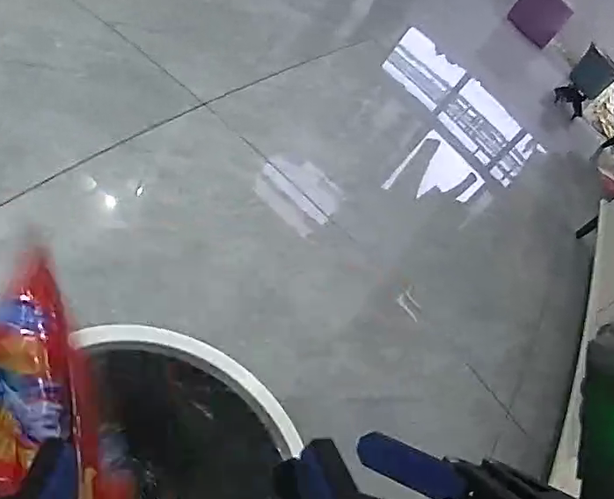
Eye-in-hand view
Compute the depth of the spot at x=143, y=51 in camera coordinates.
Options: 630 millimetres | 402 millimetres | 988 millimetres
988 millimetres
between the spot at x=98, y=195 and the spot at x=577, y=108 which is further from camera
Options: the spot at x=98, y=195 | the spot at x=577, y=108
the spot at x=577, y=108
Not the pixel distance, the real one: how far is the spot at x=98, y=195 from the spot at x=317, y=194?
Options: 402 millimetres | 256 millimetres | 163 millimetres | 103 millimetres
402 millimetres
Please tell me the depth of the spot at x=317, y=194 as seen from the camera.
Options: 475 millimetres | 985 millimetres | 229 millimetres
985 millimetres
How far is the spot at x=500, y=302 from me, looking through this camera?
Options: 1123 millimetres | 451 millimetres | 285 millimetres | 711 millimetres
1123 millimetres
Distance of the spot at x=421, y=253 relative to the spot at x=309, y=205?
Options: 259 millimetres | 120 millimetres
259 millimetres
